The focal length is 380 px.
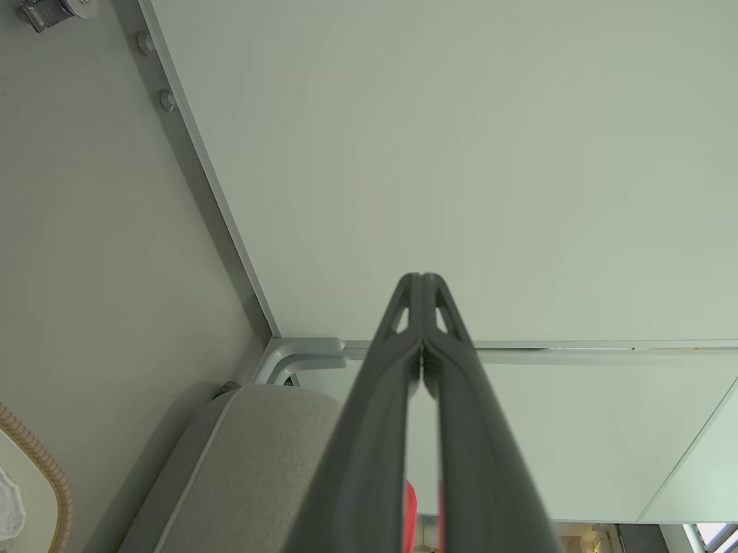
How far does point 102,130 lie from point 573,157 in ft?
2.36

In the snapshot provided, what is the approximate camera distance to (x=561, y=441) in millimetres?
1055

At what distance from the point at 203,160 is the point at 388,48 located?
0.38 metres

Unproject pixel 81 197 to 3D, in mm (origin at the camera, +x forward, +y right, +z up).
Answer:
(550, -396, 111)

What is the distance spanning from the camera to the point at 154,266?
68.0 centimetres

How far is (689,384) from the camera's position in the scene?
0.82m

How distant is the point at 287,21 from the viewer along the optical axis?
0.53 metres

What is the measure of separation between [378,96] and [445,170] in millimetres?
161

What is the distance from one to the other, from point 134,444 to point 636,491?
1.46 metres

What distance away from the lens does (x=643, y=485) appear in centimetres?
114.3

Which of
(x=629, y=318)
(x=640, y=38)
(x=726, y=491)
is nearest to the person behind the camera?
(x=640, y=38)

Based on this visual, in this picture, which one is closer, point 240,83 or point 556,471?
point 240,83

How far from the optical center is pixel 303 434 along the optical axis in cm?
63.5

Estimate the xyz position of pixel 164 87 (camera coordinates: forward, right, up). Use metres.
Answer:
(0.688, -0.362, 0.338)

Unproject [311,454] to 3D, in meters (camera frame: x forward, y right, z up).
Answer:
(0.606, -0.087, -0.277)

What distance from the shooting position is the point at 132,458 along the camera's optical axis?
635mm

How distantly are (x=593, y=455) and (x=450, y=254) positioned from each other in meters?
0.86

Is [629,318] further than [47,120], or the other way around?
[629,318]

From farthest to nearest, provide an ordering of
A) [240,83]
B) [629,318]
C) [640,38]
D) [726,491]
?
[726,491] → [629,318] → [240,83] → [640,38]

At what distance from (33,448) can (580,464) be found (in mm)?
1301

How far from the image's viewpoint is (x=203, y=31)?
0.56 meters

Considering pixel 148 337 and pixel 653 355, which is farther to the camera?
pixel 653 355

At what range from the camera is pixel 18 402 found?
473 millimetres
